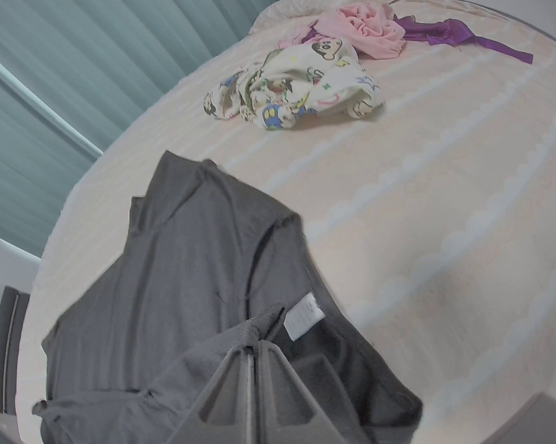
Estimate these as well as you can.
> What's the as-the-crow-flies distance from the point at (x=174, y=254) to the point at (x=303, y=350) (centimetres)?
~17.1 centimetres.
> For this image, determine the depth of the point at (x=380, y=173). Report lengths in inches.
~7.1 inches.
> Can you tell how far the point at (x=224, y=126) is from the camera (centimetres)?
~34.3 centimetres.
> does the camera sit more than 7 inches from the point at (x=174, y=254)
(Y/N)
Y.
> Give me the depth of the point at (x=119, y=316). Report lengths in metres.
~0.196 metres.
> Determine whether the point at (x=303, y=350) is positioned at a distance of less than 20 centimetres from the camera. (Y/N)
Y.
